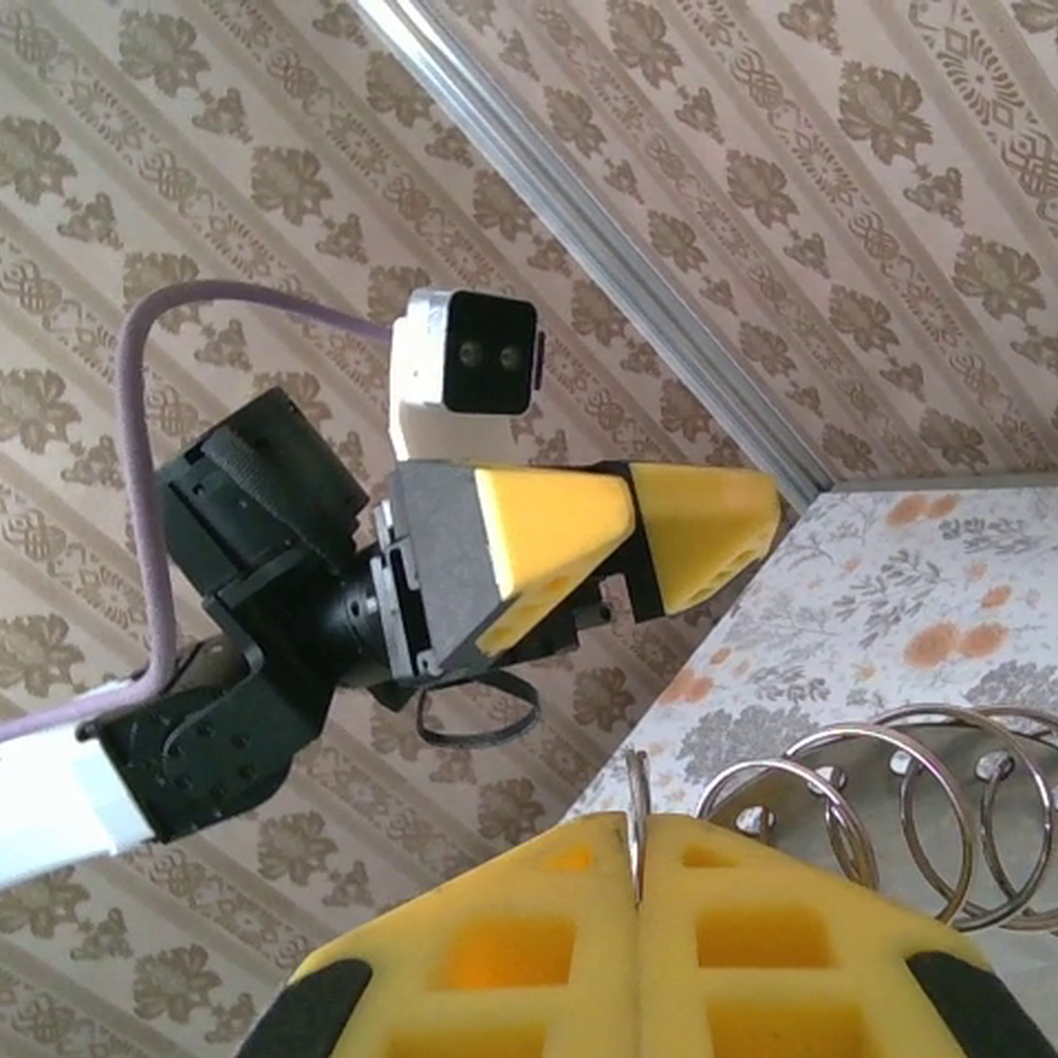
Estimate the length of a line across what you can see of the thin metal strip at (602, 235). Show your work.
Real span ≈ 5.3 cm
Endpoints: (576, 259), (618, 222)
Span in the image = √((618 - 576)² + (259 - 222)²) = 56 px
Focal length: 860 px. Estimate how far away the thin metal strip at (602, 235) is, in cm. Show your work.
Distance from the camera = focal length · real span / span in the image = 860 · 5.3 / 56 = 81.4 cm
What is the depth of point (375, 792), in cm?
78.9
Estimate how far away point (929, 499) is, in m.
0.744
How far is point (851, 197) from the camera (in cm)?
60.7
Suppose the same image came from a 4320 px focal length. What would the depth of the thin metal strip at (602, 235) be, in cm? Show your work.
Distance from the camera = focal length · real span / span in the image = 4320 · 5.3 / 56 = 408.9 cm
